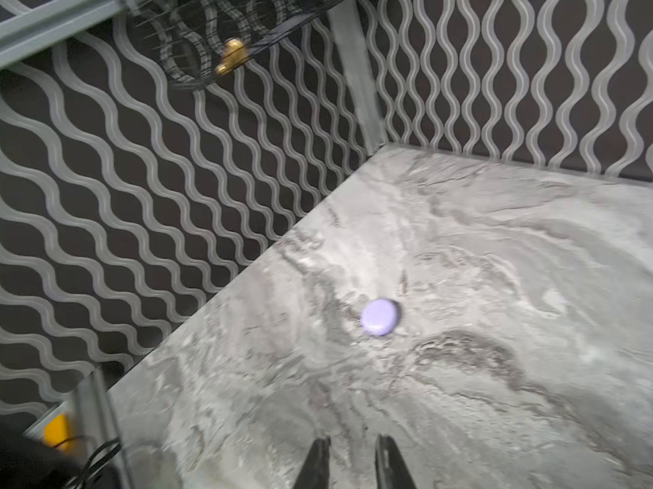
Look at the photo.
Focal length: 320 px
How wide is the lavender case at (379, 317) where the fingers would close on it? Answer in a sentence.
The lavender case at (379, 317) measures 2.0 inches across.
How far back from the lens is the lavender case at (379, 317)? Answer in a sentence.
The depth of the lavender case at (379, 317) is 16.2 inches.
